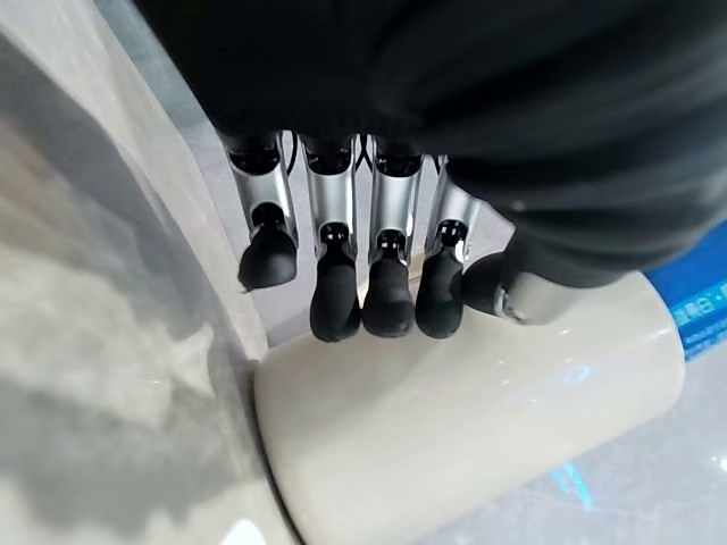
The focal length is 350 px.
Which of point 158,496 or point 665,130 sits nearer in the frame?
point 665,130

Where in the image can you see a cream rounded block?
(454, 421)

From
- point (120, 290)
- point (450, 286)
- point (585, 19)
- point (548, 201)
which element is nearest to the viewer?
point (585, 19)

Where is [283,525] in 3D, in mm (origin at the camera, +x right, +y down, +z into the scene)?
(-34, 90, 138)

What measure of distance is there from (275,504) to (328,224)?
11.2cm

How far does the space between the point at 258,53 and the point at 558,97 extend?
0.049m

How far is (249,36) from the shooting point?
58mm

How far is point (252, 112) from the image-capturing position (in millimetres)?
77

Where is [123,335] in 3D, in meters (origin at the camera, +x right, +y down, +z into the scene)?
(-0.060, 0.010, 0.086)

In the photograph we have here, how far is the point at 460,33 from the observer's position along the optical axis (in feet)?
0.151

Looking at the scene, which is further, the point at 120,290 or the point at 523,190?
the point at 120,290

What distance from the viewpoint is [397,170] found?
123mm

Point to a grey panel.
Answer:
(103,342)

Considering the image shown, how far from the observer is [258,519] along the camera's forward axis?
119 mm

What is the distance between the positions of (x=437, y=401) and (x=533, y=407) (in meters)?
0.036

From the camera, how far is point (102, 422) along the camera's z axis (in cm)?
6.8

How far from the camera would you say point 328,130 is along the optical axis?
0.251 feet

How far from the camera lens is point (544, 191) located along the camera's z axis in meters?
0.061

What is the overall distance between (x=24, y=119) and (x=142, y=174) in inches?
2.97
